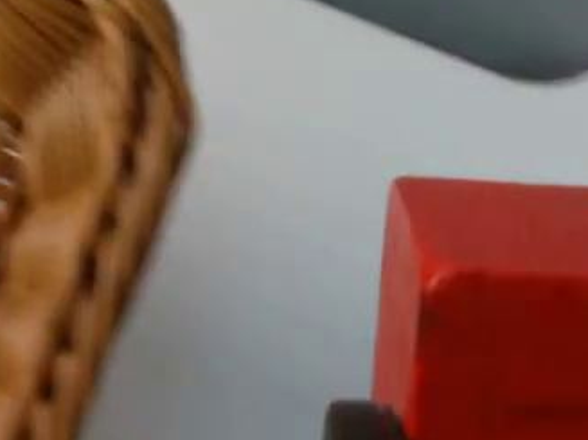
Question: The red cube at (587, 374) — depth, in m? Round it. Digits only.
Answer: 0.11

Question: Say the depth of the spot at (351, 261). Give it in m. Round it. Digits only.
Answer: 0.44

Question: Distance of the spot at (371, 78) from the lens, in m? Round it. Digits only.
Answer: 0.47

